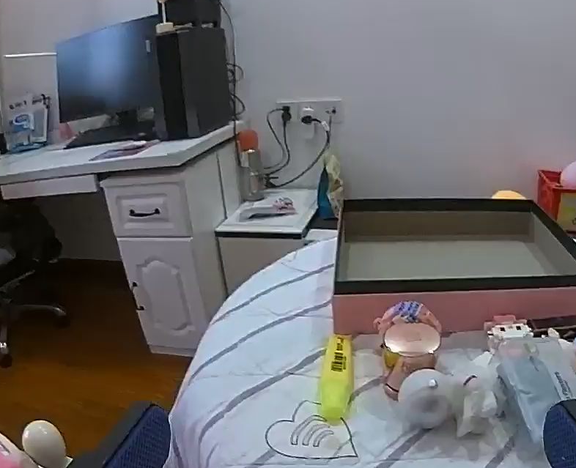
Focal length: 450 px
Looking through the camera, the spot at pixel (x=38, y=54) is about 1.84 meters away.
The distance from the camera to the spot at pixel (x=220, y=162) is 1.50 meters.
The z-distance from the camera to the spot at pixel (x=493, y=36) is 1.34 meters.
With the spot at pixel (x=440, y=455) set to zero depth, the spot at pixel (x=503, y=47) sits at 1.07 meters.
Of the spot at pixel (x=223, y=195) and the spot at pixel (x=451, y=243), the camera is closer to the spot at pixel (x=451, y=243).
The distance from the spot at pixel (x=503, y=47) to the spot at pixel (x=38, y=54) is 2.03 meters.
